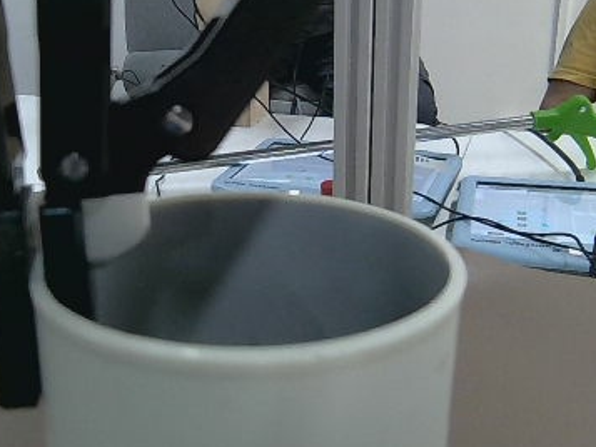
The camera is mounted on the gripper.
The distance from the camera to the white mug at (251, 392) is 0.11 m.
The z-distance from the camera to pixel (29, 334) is 0.14 m.
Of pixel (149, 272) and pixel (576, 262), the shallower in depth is pixel (149, 272).
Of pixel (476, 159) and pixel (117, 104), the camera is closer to pixel (117, 104).
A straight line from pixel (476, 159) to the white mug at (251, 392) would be 1.09 m long.
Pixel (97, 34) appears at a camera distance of 0.12 m.
